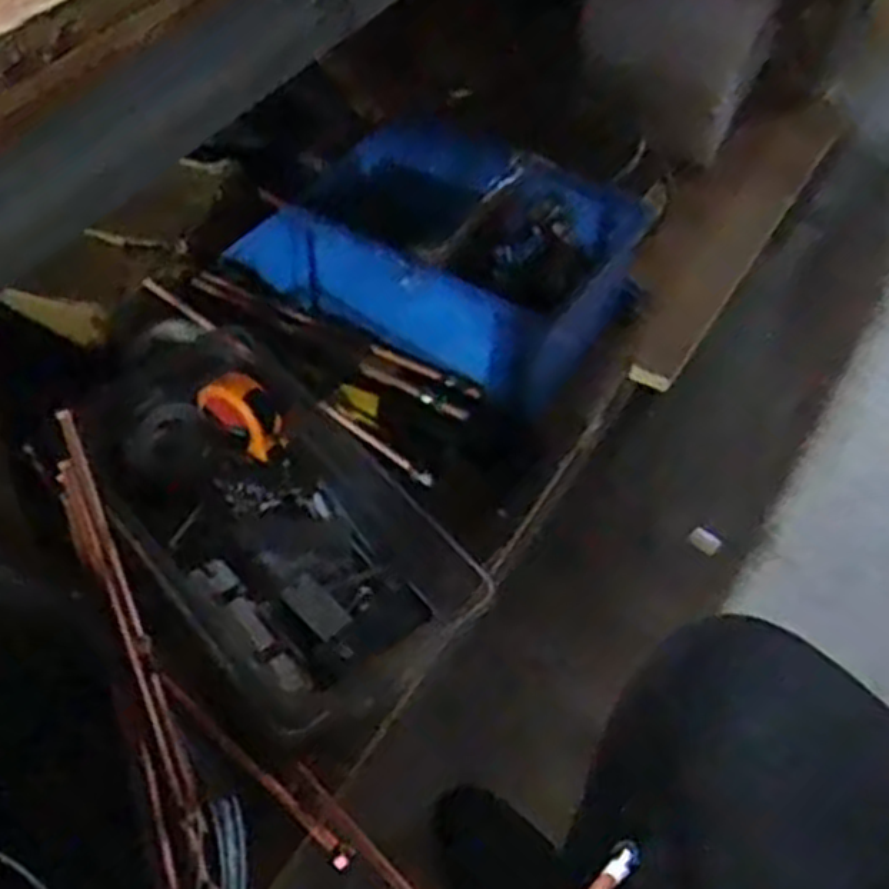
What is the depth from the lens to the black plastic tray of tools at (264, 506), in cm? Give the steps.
Opposite edges: (121, 355), (429, 667)
True span parallel to the image plane ≈ 33.1 cm
Apparent span = √((429 − 121)² + (667 − 355)²) = 438 px
Focal length ≈ 1060 px
Depth = focal length × true span / apparent span = 1060 × 33.1 / 438 = 80.1 cm
